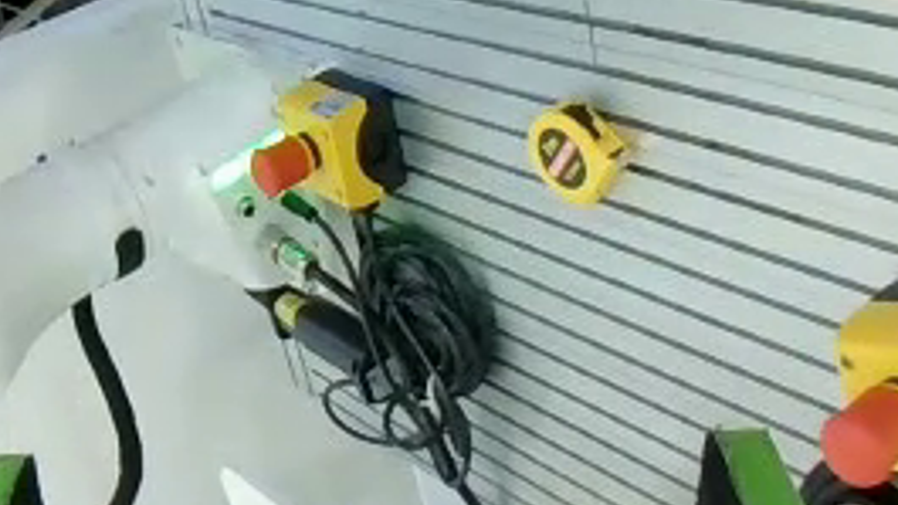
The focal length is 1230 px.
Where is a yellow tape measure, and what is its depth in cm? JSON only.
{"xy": [574, 147], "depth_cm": 71.4}
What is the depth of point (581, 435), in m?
0.885
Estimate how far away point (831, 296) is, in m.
0.618
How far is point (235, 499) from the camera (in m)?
1.362
